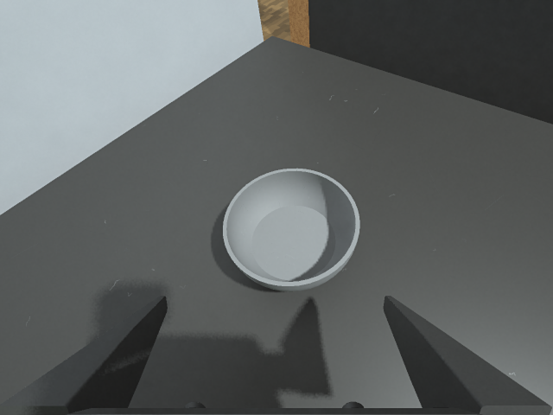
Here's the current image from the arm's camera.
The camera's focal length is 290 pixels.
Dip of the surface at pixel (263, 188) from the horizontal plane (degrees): 80°
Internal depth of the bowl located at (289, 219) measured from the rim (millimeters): 29 mm
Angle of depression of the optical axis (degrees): 55°
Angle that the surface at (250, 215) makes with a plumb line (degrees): 33°
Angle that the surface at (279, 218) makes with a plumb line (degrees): 90°
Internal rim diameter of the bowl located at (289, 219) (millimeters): 85 mm
